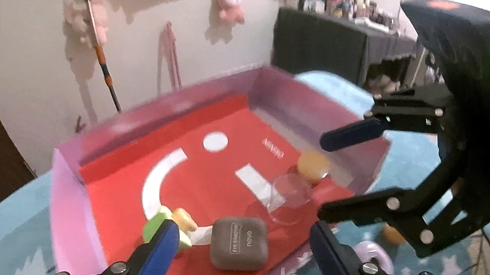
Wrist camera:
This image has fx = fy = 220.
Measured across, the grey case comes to 4.8 centimeters.
